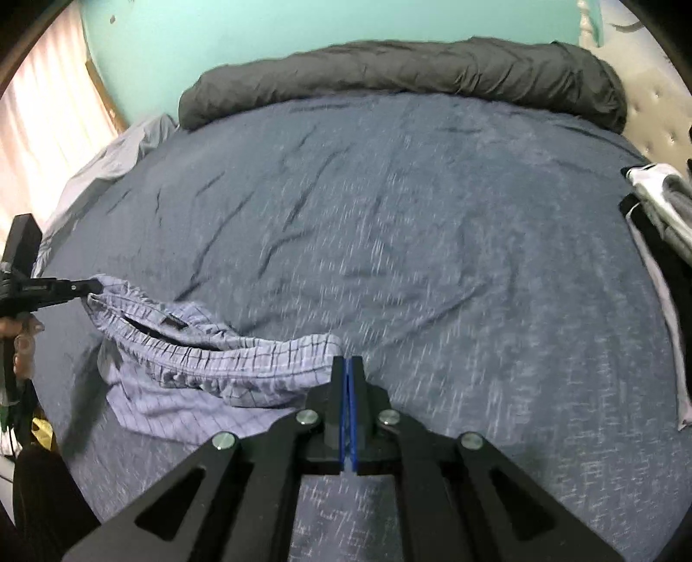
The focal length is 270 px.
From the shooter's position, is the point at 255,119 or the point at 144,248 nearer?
the point at 144,248

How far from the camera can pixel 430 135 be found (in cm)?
43.4

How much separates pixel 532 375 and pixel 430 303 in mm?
112

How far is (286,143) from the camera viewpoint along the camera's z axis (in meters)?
0.511

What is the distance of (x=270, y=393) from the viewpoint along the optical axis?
0.496ft

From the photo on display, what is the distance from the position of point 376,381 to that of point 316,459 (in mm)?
140

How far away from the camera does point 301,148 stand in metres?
0.478

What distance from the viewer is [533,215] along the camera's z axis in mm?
265

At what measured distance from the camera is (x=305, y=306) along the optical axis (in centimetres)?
25.5

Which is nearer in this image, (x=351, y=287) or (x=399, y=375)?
(x=399, y=375)

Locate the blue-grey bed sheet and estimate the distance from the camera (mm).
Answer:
(389,242), 281 mm

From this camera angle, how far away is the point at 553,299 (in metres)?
0.198

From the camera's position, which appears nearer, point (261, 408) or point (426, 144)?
point (261, 408)

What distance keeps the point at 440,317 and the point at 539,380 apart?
0.342 ft

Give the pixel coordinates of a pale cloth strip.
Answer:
[666, 311]

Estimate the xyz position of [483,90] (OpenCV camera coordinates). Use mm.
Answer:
(413, -615, 529)

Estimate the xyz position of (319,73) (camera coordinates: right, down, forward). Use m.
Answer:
(-0.086, -0.737, 0.646)

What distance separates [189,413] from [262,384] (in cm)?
10.0

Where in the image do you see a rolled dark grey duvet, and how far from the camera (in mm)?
(389,73), 593 mm

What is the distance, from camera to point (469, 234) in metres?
0.266
